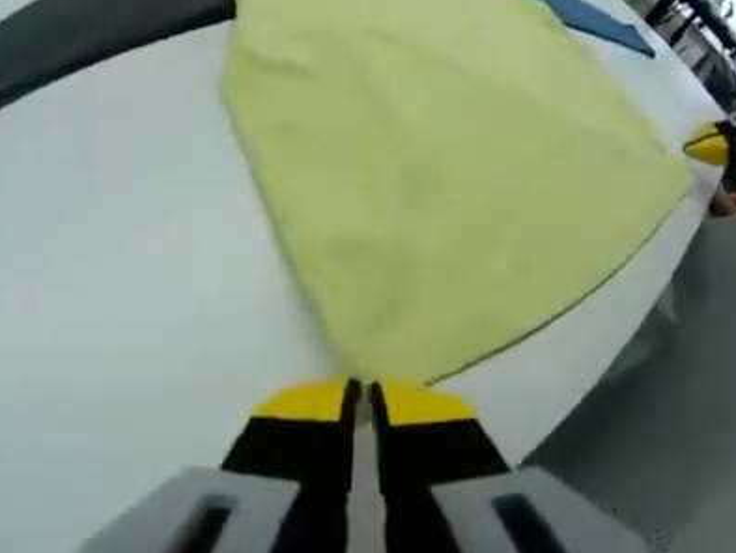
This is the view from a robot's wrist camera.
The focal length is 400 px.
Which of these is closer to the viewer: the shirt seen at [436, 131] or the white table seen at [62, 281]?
the white table
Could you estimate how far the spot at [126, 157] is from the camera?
about 15.0 centimeters
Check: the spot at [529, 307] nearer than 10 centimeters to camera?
no
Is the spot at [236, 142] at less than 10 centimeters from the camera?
no
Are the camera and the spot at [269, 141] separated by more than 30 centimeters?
no
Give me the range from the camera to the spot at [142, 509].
about 5.5 centimeters
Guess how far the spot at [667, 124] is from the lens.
about 33.2 centimeters
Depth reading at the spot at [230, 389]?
about 13.1 centimeters
